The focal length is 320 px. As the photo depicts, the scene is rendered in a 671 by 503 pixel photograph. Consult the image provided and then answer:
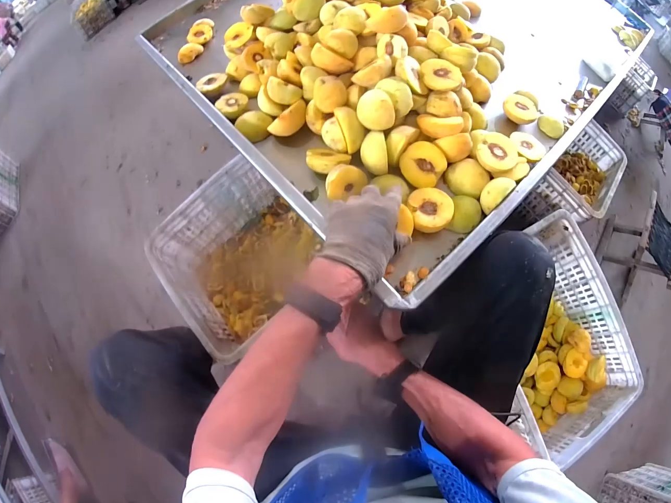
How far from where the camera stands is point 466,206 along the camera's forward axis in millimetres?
459

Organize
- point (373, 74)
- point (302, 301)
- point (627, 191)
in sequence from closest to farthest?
1. point (302, 301)
2. point (373, 74)
3. point (627, 191)

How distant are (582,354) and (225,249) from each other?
100.6 cm

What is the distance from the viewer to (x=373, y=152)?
0.471 meters

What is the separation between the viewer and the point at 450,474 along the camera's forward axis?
0.728 feet

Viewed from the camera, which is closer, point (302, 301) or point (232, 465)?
point (232, 465)

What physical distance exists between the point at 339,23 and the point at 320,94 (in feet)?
0.572

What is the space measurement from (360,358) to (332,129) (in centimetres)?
34.8

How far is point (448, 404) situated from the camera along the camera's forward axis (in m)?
0.352

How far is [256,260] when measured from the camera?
0.861 m

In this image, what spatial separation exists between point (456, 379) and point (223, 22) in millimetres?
1071

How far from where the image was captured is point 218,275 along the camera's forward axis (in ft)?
2.748

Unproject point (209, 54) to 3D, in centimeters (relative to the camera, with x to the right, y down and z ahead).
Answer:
(-33.4, -51.9, 67.1)

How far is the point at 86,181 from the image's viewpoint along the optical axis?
1.075 m

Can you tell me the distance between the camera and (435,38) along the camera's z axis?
47.9 centimetres

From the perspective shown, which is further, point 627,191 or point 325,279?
point 627,191

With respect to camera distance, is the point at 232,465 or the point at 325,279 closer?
the point at 232,465

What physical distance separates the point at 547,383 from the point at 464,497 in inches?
24.34

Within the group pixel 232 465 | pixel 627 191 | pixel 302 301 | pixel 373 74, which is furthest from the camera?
pixel 627 191

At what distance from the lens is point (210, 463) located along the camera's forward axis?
23.9 centimetres

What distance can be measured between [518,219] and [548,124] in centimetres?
43.8

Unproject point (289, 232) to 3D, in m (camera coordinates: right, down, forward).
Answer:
(-0.129, -0.053, 0.893)

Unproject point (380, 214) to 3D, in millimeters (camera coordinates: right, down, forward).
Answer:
(52, -43, 367)
